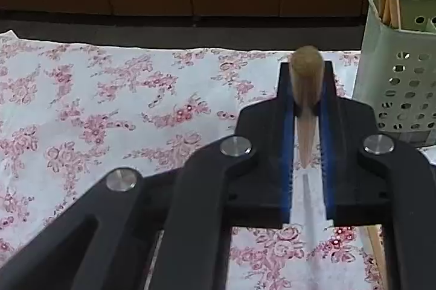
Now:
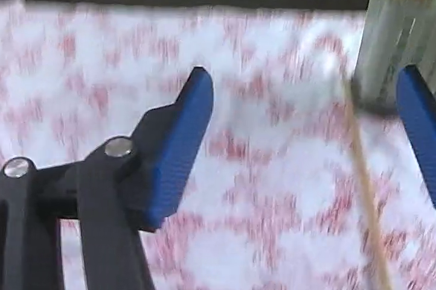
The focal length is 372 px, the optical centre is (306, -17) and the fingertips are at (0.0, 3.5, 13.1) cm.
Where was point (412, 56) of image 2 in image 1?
[407, 90]
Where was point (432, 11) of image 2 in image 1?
[425, 43]
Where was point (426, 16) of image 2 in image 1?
[420, 49]
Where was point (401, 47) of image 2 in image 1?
[395, 81]
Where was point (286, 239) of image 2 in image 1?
[290, 269]
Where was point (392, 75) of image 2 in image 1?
[388, 107]
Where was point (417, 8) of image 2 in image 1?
[411, 40]
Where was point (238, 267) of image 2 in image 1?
out of view
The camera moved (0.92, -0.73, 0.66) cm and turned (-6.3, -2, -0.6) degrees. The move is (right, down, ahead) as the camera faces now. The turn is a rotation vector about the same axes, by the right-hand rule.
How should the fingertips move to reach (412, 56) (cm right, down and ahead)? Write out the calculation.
Same point in image 1: (407, 90)
Lens distortion: too large to triangulate
Estimated depth ~ 31.1 cm
Right of the camera ~ 9.3 cm
Down from the camera ~ 6.4 cm
From the fingertips = (right, down, depth) - fingertips = (9.3, 6.4, 31.1) - (0.0, 3.5, 13.1) = (9.3, 2.9, 18.0) cm
If I closed now, would that point be between the fingertips? no
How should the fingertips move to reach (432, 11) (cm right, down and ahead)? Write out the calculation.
Same point in image 1: (425, 43)
Lens distortion: too large to triangulate
Estimated depth ~ 28.2 cm
Right of the camera ~ 10.0 cm
Down from the camera ~ 2.2 cm
From the fingertips = (right, down, depth) - fingertips = (10.0, 2.2, 28.2) - (0.0, 3.5, 13.1) = (10.0, -1.3, 15.1) cm
If I closed now, would that point be between the fingertips? no
